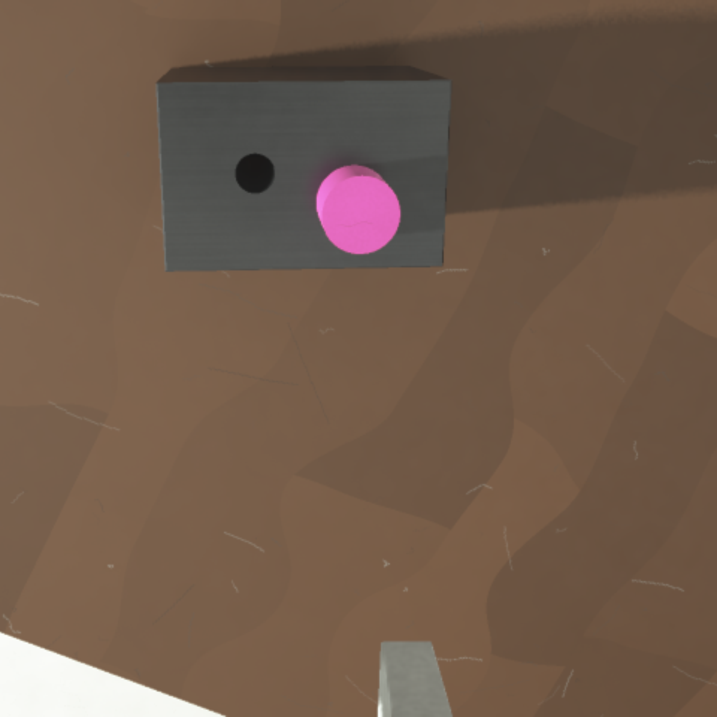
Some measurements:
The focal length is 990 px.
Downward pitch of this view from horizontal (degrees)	69
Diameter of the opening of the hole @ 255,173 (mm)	11
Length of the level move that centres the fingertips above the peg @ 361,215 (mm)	42
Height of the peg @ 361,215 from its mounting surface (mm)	18
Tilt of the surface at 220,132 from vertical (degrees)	90
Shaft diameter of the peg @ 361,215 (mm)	21
